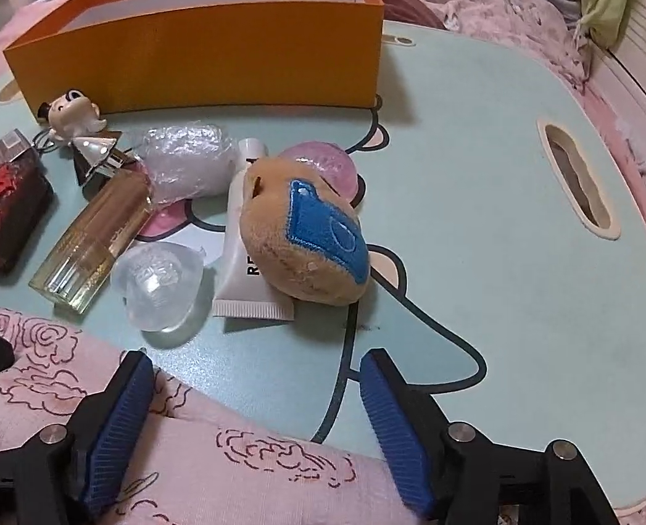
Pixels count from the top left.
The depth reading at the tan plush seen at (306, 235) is 107mm.
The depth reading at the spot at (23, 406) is 75mm.
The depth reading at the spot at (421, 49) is 282mm.
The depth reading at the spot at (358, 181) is 180mm.
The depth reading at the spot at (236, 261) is 135mm.
